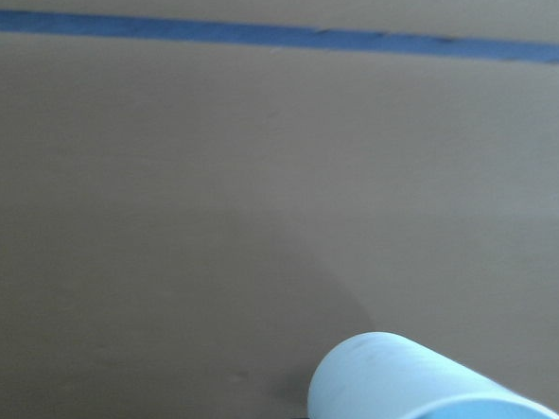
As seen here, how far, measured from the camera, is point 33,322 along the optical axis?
20.2 centimetres

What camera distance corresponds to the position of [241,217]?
20.8 cm

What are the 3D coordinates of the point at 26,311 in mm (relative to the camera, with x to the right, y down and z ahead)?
(-115, 47, 202)

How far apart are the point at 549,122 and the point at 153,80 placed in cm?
19.4

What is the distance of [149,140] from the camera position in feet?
0.671

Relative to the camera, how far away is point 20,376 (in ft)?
0.662

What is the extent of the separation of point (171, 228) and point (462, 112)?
0.495ft

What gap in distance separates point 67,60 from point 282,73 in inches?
3.86

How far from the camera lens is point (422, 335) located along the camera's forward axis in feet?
0.704

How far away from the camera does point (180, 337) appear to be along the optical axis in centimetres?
20.7

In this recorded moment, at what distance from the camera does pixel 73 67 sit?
202mm

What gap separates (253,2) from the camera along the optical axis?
0.207 meters

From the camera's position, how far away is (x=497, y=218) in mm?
216

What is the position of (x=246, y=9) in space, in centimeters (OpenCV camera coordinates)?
(-1.5, -9.4, 20.7)

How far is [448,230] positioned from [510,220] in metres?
0.032

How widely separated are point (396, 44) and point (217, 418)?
19.8 centimetres

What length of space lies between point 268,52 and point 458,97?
95 millimetres

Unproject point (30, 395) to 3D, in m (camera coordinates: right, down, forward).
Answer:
(-0.114, 0.086, 0.202)
